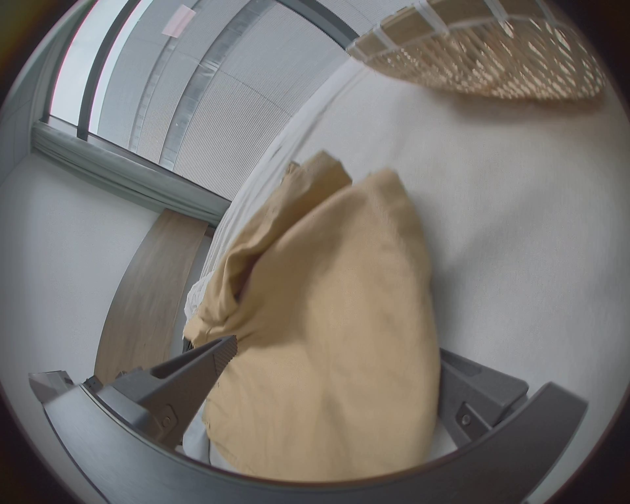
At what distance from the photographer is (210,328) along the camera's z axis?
0.598 ft

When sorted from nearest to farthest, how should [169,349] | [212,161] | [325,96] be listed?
[325,96] → [169,349] → [212,161]

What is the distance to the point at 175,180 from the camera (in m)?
0.947

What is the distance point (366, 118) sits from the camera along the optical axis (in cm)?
16.9

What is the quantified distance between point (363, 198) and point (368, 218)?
0.011 meters

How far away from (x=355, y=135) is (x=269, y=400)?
29.4cm

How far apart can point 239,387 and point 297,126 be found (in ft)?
2.217

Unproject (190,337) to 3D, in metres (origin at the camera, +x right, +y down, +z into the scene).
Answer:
(-0.200, 0.136, 0.218)

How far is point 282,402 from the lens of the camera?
0.113 metres

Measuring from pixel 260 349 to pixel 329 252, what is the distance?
13.1 cm

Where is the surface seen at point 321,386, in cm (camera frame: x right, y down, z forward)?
(0.5, 8.8, 9.4)

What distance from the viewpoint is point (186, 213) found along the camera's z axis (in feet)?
3.686

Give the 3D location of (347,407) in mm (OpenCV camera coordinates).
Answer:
(18, 84, 72)

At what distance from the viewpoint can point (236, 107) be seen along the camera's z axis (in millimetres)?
797

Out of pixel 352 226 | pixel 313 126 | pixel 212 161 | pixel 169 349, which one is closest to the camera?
pixel 352 226

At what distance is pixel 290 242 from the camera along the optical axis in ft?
0.365

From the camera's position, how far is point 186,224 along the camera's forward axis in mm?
1115

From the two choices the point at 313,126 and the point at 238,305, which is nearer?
the point at 238,305

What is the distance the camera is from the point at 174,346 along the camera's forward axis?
0.671 m

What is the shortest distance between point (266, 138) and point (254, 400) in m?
1.267

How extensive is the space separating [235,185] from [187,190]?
361 millimetres

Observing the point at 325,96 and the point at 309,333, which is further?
the point at 325,96

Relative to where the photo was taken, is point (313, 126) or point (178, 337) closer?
point (313, 126)
